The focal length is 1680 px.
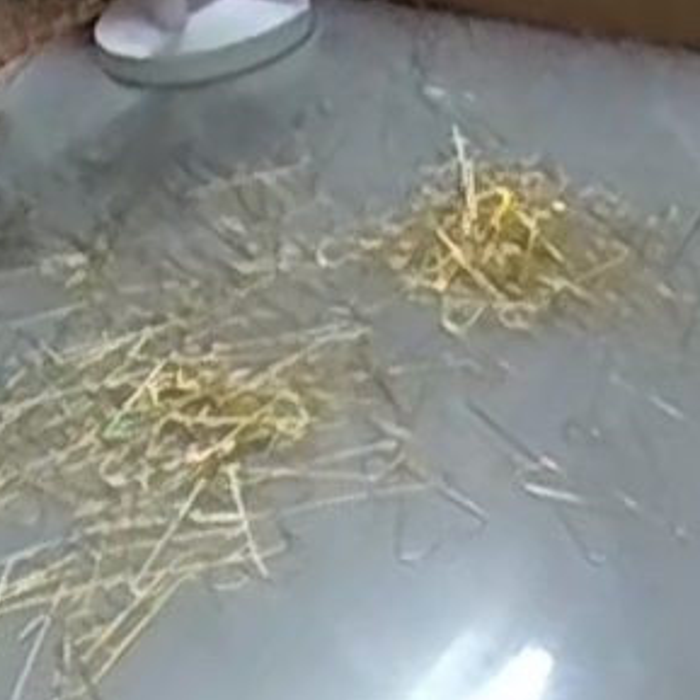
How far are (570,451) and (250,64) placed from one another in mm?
405

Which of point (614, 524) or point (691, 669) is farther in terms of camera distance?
point (614, 524)

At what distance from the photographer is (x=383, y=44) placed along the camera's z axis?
0.94m

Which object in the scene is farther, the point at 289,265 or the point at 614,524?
the point at 289,265

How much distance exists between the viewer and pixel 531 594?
52.9 cm

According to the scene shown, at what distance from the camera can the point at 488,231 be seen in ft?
2.34

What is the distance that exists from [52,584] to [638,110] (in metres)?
0.41

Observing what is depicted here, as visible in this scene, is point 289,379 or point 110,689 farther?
point 289,379

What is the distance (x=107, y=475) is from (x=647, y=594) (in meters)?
0.20

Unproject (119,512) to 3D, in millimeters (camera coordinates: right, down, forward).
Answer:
(-80, 57, 591)

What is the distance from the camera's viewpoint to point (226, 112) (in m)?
0.88

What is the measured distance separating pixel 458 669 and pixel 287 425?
0.14 metres

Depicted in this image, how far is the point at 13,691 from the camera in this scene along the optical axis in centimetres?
52.0

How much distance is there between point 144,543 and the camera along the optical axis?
576 millimetres

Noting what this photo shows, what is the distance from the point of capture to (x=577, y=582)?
20.95 inches

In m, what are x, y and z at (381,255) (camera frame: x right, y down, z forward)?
(0.014, -0.041, 0.723)

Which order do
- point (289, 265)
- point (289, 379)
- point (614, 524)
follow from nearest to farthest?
point (614, 524) < point (289, 379) < point (289, 265)

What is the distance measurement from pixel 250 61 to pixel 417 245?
0.26 meters

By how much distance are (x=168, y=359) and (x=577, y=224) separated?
0.619ft

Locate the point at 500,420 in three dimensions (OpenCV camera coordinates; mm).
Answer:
(55, 26, 617)

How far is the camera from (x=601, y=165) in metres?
0.82

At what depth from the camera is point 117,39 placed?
3.054 feet

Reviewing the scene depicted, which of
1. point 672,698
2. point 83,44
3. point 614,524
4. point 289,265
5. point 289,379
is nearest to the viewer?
point 672,698
